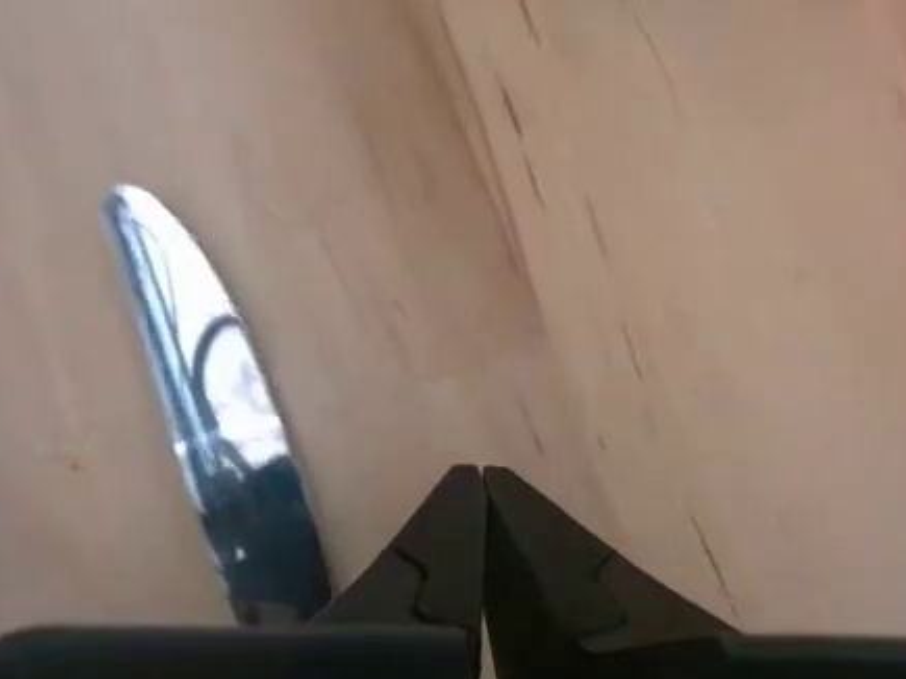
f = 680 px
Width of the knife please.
1.9 cm
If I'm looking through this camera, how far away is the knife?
12.0 cm
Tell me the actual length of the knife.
8.2 cm
